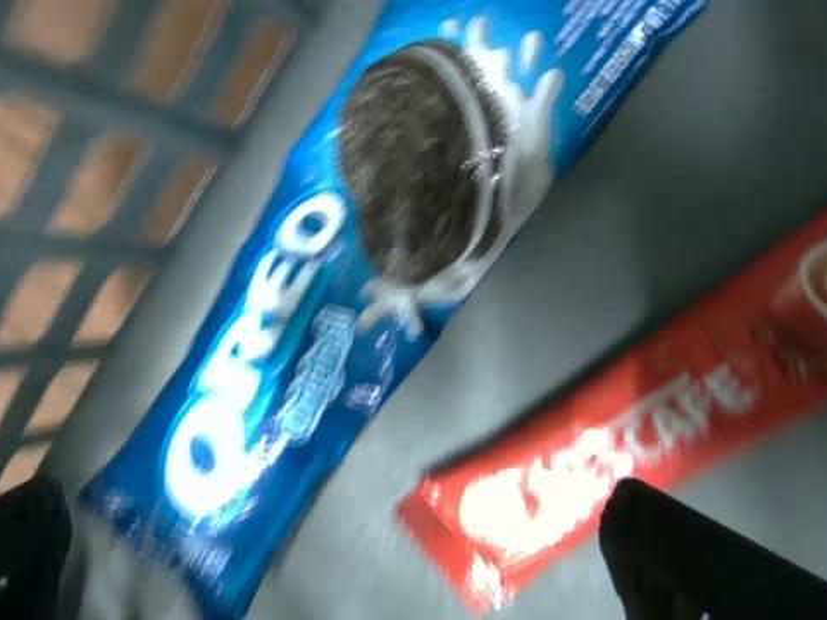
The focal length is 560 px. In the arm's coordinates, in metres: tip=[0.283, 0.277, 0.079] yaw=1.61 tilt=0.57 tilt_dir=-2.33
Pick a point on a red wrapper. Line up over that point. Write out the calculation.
Red wrapper: at (765, 353)
Where the gripper would land: (410, 431)
Offset right in the image: about 0.072 m
Offset up in the image: about 0.026 m
Image right, in the arm's axes = (cos(yaw), sin(yaw)) = (cos(1.61), sin(1.61)) = (-0.039, 0.999)
Image up, in the arm's axes = (-sin(yaw), cos(yaw)) = (-0.999, -0.039)
Move = offset right * image right + offset up * image up = 0.072 * (-0.039, 0.999) + 0.026 * (-0.999, -0.039) = (-0.029, 0.071) m
Goal = tip + move = (0.283, 0.277) + (-0.029, 0.071) = (0.254, 0.348) m
Distance to move = sqrt((-0.029)^2 + 0.071^2) = 0.077 m
Lined up before the move (within 0.02 m)? 0.077 >= 0.02, so no
